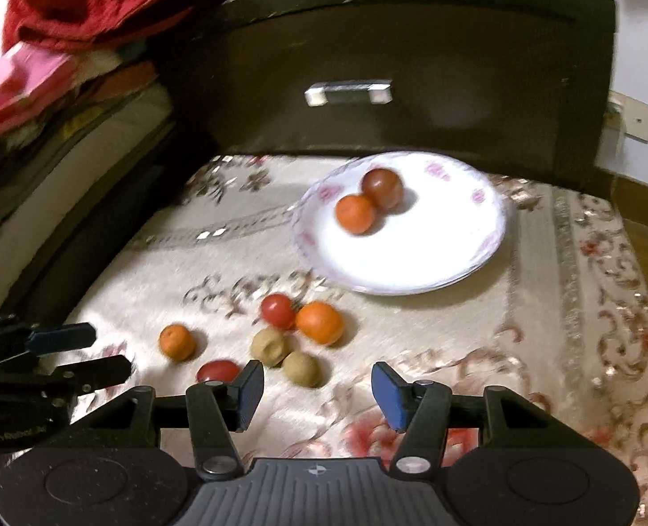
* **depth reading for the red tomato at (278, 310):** 23.7 cm
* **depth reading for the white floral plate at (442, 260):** 25.1 cm
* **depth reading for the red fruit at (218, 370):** 20.8 cm
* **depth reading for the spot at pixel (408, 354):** 21.2 cm
